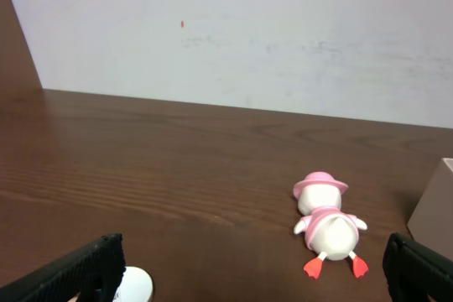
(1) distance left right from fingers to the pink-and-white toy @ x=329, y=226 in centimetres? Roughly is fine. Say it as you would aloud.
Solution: Eight centimetres to the right.
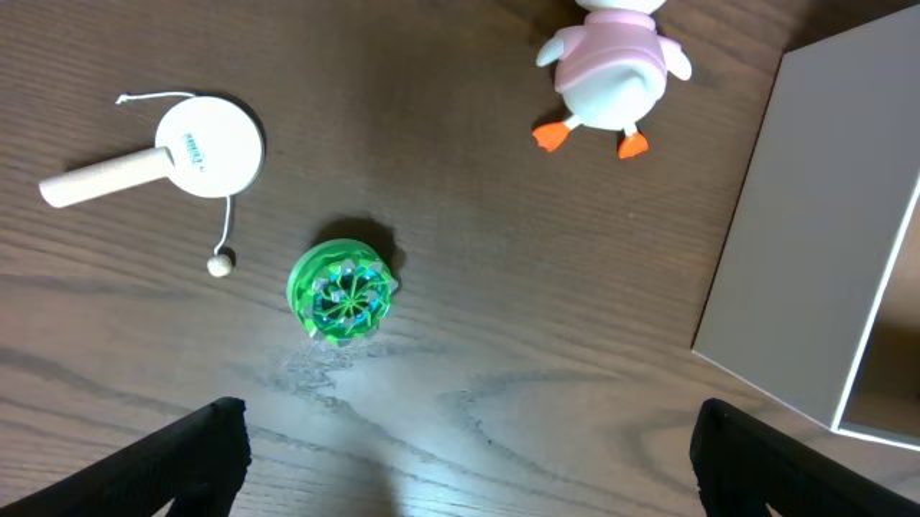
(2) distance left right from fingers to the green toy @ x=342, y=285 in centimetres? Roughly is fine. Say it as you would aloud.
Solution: Six centimetres to the left.
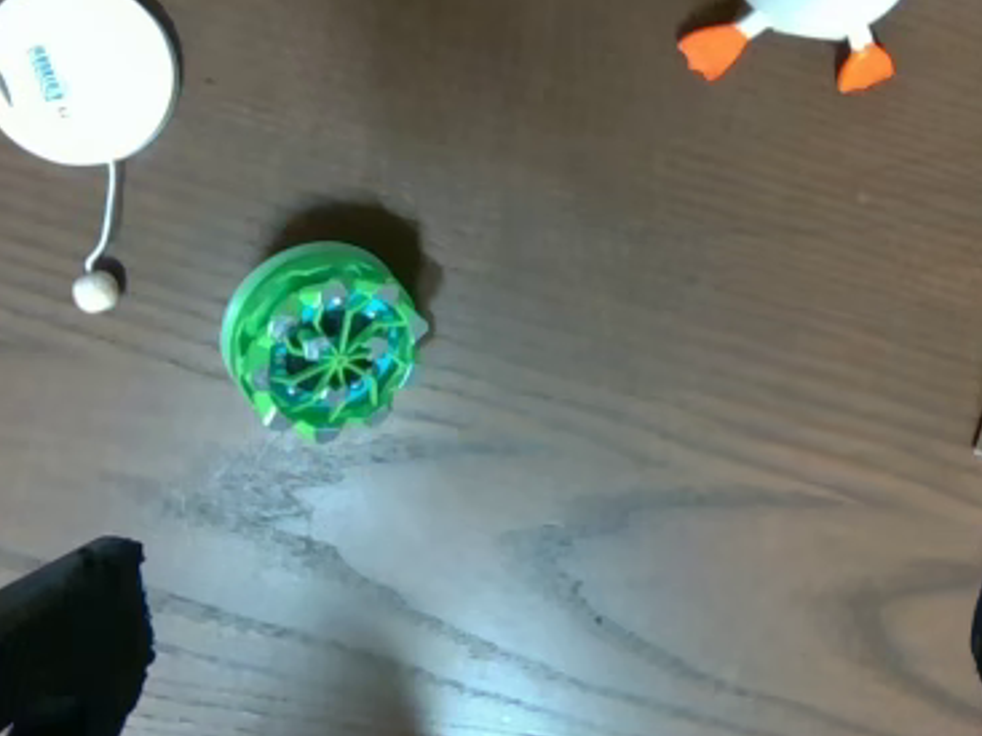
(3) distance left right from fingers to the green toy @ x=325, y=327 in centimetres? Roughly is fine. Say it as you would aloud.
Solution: Six centimetres to the left.
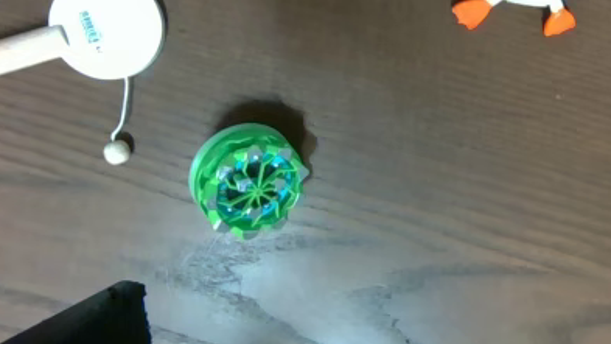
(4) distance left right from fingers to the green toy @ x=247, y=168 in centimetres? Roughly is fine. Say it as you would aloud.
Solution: Six centimetres to the left.
